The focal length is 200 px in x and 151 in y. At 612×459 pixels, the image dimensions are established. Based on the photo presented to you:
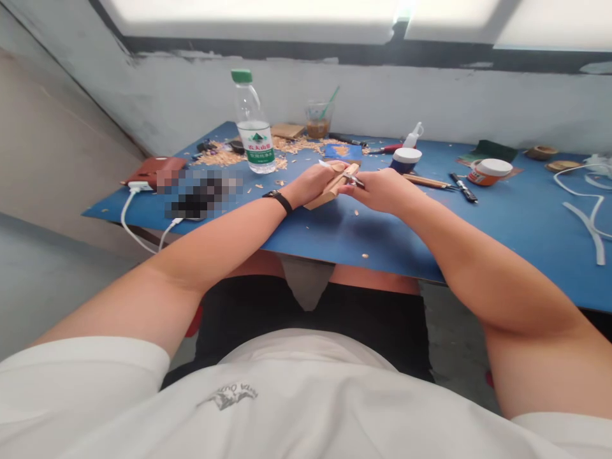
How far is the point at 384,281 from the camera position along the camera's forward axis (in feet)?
1.274

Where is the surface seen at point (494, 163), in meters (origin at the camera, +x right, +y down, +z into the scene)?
(0.427, -0.196, 0.431)

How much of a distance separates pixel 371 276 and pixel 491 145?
58.1 cm

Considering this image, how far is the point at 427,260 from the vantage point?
307 mm

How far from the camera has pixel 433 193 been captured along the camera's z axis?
44.5cm

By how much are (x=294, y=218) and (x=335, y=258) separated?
5.07 inches

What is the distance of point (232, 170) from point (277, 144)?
19.7cm

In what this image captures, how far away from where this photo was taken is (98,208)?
1.416 feet

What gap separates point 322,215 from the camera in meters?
0.388

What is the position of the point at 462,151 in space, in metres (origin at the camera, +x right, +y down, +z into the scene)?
(0.461, -0.302, 0.567)

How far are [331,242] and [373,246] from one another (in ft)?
0.240

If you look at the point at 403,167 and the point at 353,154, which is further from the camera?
the point at 353,154

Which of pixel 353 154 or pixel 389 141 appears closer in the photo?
pixel 353 154

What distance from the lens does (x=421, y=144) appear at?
23.99 inches

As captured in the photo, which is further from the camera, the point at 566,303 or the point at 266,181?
the point at 266,181

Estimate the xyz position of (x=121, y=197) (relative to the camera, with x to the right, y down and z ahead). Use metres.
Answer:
(-0.388, -0.088, 0.440)

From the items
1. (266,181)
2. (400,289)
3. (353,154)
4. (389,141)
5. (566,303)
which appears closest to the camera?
(566,303)

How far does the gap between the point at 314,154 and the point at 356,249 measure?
0.400m

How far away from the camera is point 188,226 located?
38.8cm

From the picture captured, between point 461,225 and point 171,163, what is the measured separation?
621 millimetres

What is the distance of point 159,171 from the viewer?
20.38 inches

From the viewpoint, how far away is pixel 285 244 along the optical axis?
0.341 metres

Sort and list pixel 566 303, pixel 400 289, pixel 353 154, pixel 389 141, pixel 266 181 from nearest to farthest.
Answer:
pixel 566 303
pixel 400 289
pixel 266 181
pixel 353 154
pixel 389 141
